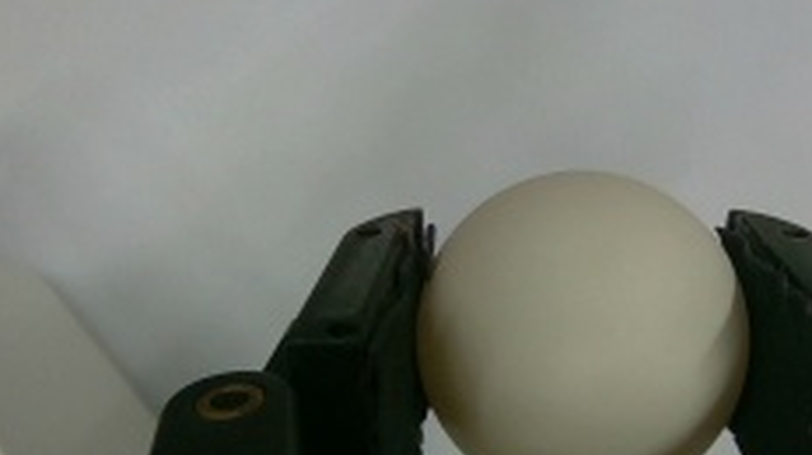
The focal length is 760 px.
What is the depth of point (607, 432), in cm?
8.6
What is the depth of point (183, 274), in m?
0.261
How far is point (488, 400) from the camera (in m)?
0.087
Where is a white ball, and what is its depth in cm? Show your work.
Location: (582, 341)
Edges: (418, 337), (747, 337)
Apparent span = 747 − 418 = 329 px
Real span ≈ 4.0 cm
Distance = focal length × real span ÷ apparent span = 760 × 4.0 ÷ 329 = 9.2 cm
